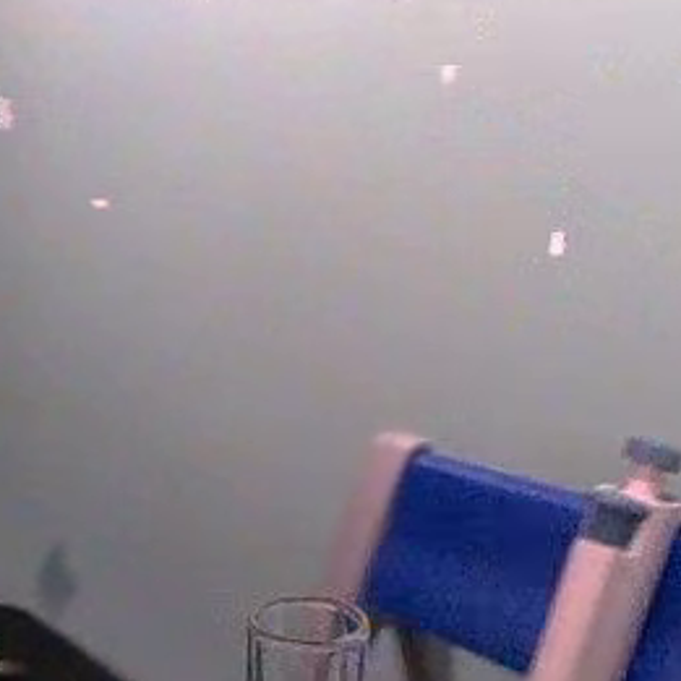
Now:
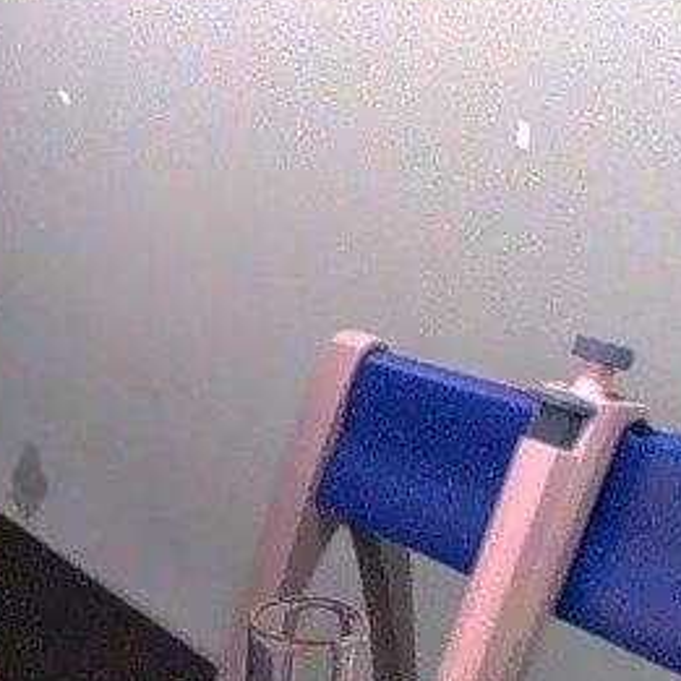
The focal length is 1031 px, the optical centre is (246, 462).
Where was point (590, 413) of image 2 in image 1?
[645, 514]
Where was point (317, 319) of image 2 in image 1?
[354, 420]
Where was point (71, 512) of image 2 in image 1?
[101, 611]
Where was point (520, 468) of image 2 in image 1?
[576, 569]
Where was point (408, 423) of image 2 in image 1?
[458, 525]
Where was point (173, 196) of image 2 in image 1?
[213, 303]
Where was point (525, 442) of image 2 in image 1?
[581, 543]
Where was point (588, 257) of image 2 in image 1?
[626, 361]
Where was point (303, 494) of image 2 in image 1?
[354, 594]
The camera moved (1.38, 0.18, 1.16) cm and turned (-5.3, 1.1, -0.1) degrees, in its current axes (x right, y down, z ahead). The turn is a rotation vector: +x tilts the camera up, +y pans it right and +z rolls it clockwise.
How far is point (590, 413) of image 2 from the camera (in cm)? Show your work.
Same point in image 1: (645, 514)
Lens distortion: small
Corrected for the turn = (645, 514) rotated by (5.3, -1.1, 0.1) degrees = (622, 419)
Shift in x = 622 - 590 = 32 px
Pixels from centre = 622 - 246 = 376 px
Depth = (focal length · move right - pixels from centre · move ahead) / shift = (1031 · 1.38 - 376 · 1.16) / 32 = (1422.78 - 436.16) / 32 = 986.62 / 32 = 30.8 cm
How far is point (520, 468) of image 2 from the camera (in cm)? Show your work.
Same point in image 1: (576, 569)
Lens distortion: small
Corrected for the turn = (576, 569) rotated by (5.3, -1.1, 0.1) degrees = (553, 473)
Shift in x = 553 - 520 = 33 px
Pixels from centre = 553 - 246 = 307 px
Depth = (focal length · move right - pixels from centre · move ahead) / shift = (1031 · 1.38 - 307 · 1.16) / 33 = (1422.78 - 356.12) / 33 = 1066.66 / 33 = 32.3 cm
